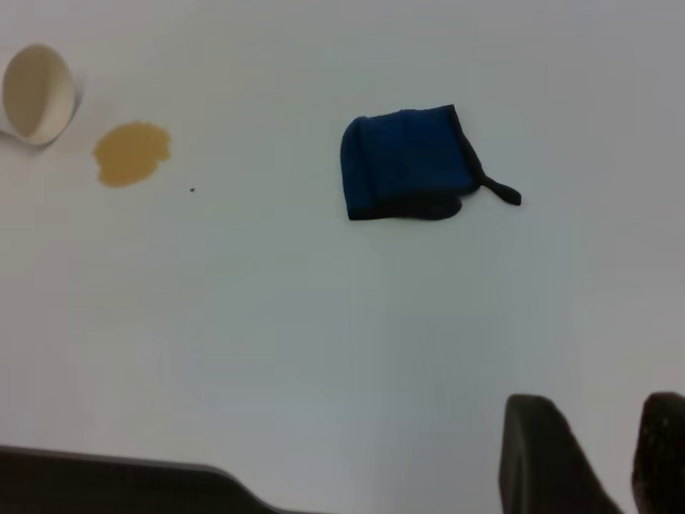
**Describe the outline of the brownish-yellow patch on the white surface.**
Roughly round with uneven edges

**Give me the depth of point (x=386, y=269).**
55.2 centimetres

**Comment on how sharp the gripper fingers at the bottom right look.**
They look somewhat blurry and out of focus.

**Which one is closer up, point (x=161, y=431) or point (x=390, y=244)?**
point (x=161, y=431)

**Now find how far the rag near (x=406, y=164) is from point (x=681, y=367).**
27.9 centimetres

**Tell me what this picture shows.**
A folded dark blue cloth lies on a white surface with a brownish-yellow spill and a white cup on its side at the upper left, with dark gripper fingers at the lower right.

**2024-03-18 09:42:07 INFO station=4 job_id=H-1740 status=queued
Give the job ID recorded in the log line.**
H-1740

